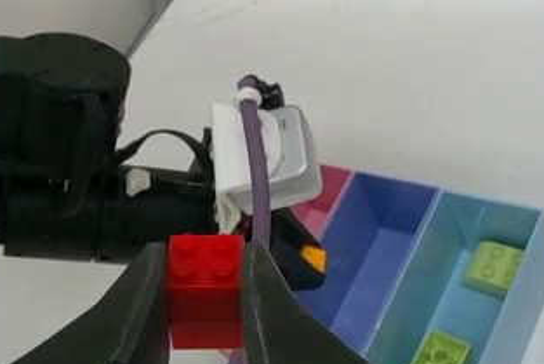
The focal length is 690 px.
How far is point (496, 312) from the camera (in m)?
0.488
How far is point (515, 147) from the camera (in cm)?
56.9
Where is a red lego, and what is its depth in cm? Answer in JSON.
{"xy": [204, 262], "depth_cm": 13.0}
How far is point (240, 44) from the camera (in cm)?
85.2
